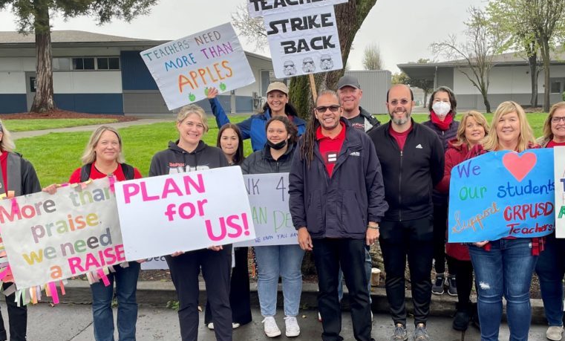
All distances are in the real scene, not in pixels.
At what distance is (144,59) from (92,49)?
3493 centimetres

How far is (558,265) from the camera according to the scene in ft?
14.6

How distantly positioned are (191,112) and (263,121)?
4.19 feet

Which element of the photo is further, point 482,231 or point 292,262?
point 292,262

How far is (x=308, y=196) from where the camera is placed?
4.35m

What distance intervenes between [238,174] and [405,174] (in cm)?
136

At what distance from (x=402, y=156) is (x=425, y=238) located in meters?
0.70

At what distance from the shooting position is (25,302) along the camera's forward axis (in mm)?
4473

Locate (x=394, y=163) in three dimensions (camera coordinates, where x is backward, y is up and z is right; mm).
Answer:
(-4432, 61, 928)

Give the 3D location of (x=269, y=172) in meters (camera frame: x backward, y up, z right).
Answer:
(-5.19, -0.02, -0.11)

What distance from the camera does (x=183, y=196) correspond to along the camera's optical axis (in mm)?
4390

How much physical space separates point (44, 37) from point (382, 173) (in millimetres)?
30307

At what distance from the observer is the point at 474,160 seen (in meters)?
4.16

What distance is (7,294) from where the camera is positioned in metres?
4.51

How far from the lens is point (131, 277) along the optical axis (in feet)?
14.9

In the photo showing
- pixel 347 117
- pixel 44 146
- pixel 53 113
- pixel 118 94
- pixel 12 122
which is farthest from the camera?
pixel 118 94

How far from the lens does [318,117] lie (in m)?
4.30

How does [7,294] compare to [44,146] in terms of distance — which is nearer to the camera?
[7,294]

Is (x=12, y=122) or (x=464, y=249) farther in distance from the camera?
(x=12, y=122)

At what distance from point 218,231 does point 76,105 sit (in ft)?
123

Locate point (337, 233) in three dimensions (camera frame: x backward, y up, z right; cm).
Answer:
(-418, -49, 43)

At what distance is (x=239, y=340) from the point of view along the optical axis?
5.04 m

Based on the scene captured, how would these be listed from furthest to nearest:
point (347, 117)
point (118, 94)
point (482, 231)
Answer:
1. point (118, 94)
2. point (347, 117)
3. point (482, 231)
